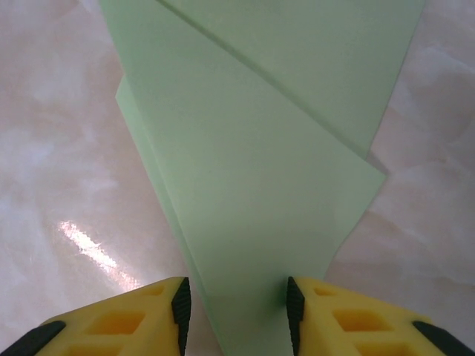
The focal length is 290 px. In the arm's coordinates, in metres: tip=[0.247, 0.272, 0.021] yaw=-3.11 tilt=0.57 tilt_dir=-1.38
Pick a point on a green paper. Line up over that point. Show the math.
Green paper: pixel (263, 193)
Spot straight below the gripper: (242, 283)
Offset right in the picture ≈ 0.008 m
Offset up in the picture ≈ 0.032 m
Picture right, in the arm's axes = (cos(yaw), sin(yaw)) = (cos(-3.11), sin(-3.11)) = (-1.000, -0.032)
Picture up, in the arm's axes = (-sin(yaw), cos(yaw)) = (0.032, -1.000)
Move = offset right · picture right + offset up · picture up = 0.008 · (-1.000, -0.032) + 0.032 · (0.032, -1.000) = (-0.007, -0.032) m
Goal = tip + move = (0.247, 0.272) + (-0.007, -0.032) = (0.240, 0.240) m
Length of the move = √((-0.007)² + (-0.032)²) = 0.033 m
Lined up to begin with (within 0.02 m)? 0.033 ≥ 0.02, so no
